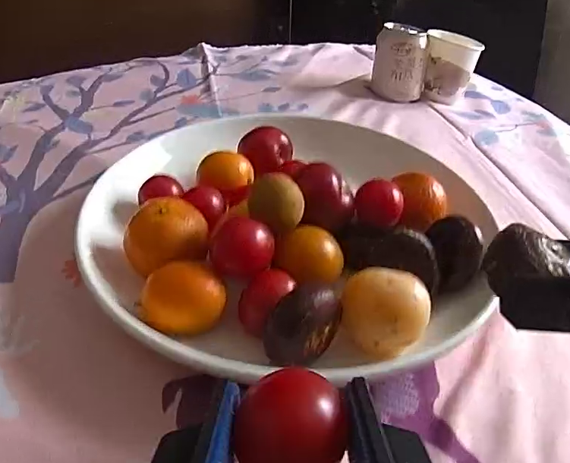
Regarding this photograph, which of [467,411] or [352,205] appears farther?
[352,205]

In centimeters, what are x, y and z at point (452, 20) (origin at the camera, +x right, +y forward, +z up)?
(51.5, 129.0, 66.8)

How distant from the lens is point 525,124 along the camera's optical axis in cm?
51.1

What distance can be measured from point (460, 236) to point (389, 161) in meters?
0.127

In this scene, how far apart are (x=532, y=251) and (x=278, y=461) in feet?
0.357

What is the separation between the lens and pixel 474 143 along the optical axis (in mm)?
465

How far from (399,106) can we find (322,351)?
401 millimetres

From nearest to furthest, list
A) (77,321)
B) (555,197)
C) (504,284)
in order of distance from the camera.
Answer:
(504,284)
(77,321)
(555,197)

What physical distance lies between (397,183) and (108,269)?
181 millimetres

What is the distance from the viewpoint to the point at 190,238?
236 millimetres

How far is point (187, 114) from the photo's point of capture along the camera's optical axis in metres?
0.471

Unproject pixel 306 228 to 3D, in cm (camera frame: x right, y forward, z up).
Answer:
(1.1, 24.2, 0.2)

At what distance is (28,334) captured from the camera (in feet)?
0.729

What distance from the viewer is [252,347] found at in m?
0.216

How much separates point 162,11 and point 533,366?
116.7cm

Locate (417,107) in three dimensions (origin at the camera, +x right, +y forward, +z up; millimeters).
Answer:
(157, 534, 151)

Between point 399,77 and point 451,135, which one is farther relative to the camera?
point 399,77

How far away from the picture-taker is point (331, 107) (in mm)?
507

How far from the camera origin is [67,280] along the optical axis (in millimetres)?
258

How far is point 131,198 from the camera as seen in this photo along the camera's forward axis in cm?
29.5

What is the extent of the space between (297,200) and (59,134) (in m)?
0.303

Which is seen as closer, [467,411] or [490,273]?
[490,273]

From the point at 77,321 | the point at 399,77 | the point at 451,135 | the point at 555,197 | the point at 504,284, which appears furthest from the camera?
the point at 399,77
